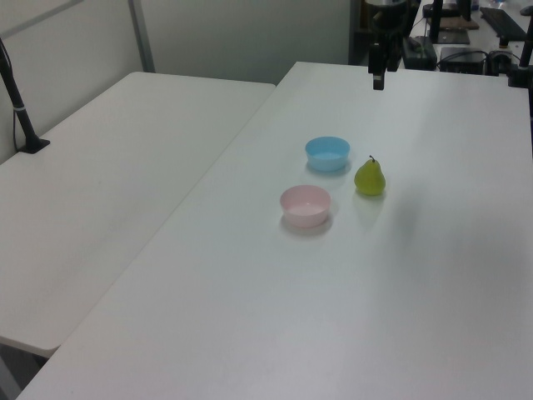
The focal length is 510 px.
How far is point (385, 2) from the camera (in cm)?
95.2
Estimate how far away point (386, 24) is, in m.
0.98
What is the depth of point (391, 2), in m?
0.95
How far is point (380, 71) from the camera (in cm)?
100.3
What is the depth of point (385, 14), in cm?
97.1
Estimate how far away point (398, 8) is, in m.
0.97
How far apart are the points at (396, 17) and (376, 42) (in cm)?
5.9
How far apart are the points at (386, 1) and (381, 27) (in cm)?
5.2
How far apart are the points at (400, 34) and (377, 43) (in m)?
0.11
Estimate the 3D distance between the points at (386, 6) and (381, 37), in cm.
6.0
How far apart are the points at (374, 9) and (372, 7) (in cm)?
1.7
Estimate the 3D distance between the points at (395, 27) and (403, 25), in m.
0.02
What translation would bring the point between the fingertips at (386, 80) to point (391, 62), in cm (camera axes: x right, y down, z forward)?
1.7, -4.2, 1.7
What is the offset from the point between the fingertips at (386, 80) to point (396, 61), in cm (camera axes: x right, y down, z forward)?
2.6, -4.4, 0.9
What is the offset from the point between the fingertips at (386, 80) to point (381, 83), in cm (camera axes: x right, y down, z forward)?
-1.9, 1.8, -4.6
